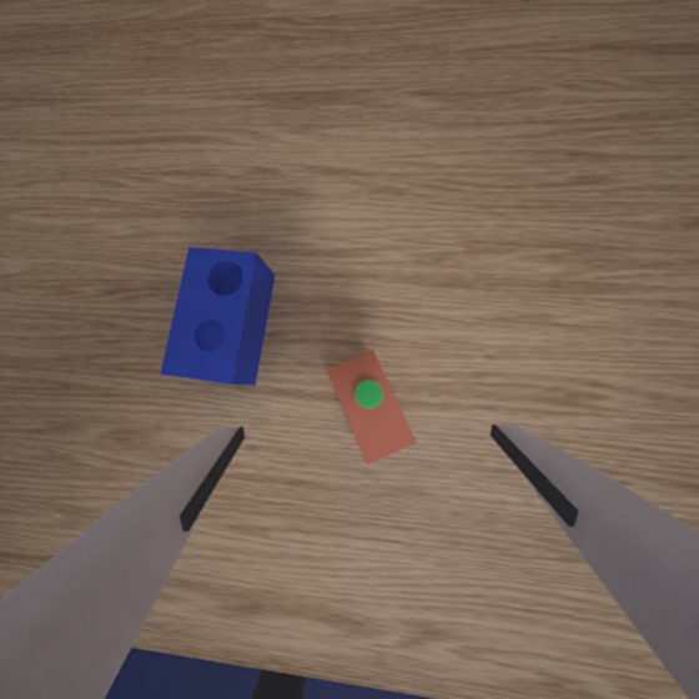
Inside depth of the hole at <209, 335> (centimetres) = 0.7
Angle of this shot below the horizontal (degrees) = 80
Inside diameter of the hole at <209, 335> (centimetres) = 2.8
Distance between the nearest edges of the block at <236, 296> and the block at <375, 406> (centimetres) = 7.9
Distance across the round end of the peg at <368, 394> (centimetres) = 2.0
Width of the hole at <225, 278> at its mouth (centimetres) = 3.3
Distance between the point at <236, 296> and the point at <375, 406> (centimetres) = 15.2
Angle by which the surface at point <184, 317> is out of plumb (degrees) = 90
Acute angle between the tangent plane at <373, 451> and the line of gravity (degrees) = 90
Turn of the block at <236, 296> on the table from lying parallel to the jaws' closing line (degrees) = 82
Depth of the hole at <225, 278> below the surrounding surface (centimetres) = 2.0
